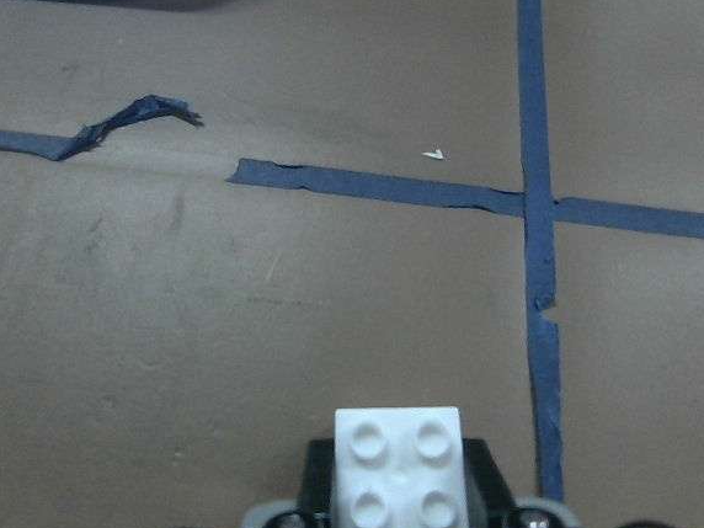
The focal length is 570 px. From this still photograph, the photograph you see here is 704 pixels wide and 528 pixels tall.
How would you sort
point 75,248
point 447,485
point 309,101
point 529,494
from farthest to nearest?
point 309,101 → point 75,248 → point 529,494 → point 447,485

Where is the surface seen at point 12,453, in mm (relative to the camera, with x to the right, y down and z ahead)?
(-93, 52, 157)

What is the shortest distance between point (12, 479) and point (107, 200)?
0.289ft

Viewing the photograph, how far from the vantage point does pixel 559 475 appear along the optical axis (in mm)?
161

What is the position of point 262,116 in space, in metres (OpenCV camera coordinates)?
(-0.032, -0.053, 0.207)

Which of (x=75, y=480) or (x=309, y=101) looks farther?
(x=309, y=101)

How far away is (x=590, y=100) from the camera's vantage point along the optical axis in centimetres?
21.7

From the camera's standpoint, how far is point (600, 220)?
0.642 feet

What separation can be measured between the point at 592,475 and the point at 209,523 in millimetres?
107

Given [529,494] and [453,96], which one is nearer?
[529,494]

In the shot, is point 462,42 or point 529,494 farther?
point 462,42

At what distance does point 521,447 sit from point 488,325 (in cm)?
3.7

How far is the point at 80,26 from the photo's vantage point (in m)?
0.22

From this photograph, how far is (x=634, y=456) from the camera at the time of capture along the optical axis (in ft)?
0.54

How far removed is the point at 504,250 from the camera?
0.19 meters

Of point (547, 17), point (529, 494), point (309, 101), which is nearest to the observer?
point (529, 494)

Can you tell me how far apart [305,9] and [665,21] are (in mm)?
148

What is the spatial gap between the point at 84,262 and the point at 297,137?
3.23 inches

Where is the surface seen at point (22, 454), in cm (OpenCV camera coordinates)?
(-9.1, 5.2, 15.7)

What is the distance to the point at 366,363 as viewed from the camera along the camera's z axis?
0.17 meters

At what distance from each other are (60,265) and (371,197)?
10.2cm

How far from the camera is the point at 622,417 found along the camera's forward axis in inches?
6.63

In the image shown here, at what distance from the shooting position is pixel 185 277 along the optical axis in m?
0.18
